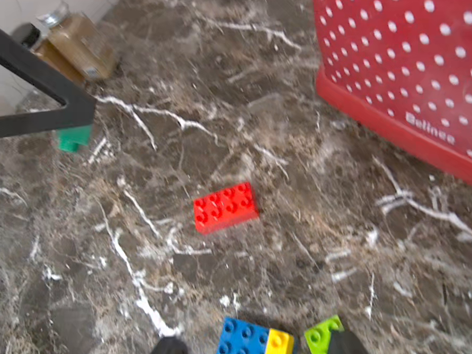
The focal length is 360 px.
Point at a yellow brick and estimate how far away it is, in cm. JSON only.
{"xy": [282, 341], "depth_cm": 28.3}
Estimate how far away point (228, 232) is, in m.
0.37
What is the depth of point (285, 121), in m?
0.41
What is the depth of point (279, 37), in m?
0.48
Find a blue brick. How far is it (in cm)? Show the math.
Pixel: (243, 338)
Edge pixels: (220, 340), (265, 351)
Span in the image = sqrt((265 - 220)^2 + (351 - 340)^2) = 46 px
Actual span: about 4.0 cm
Depth = focal length * actual span / span in the image = 360 * 4.0 / 46 = 31.3 cm
